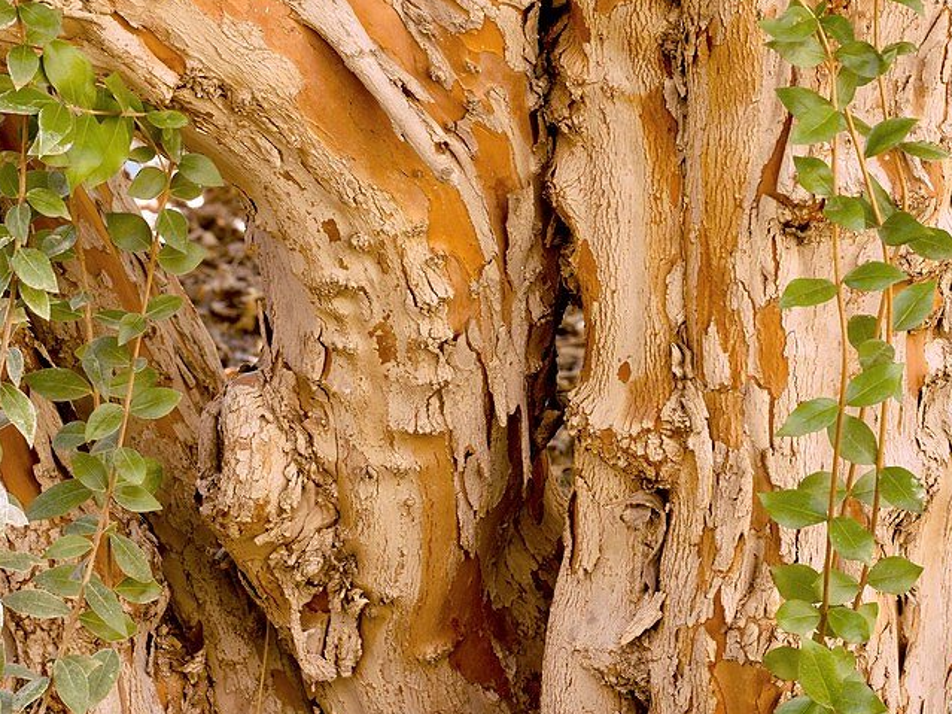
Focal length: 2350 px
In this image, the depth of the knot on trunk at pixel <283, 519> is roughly 1.032 meters.
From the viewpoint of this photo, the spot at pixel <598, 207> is 1.014 meters away.
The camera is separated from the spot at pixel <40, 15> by 0.918 meters.
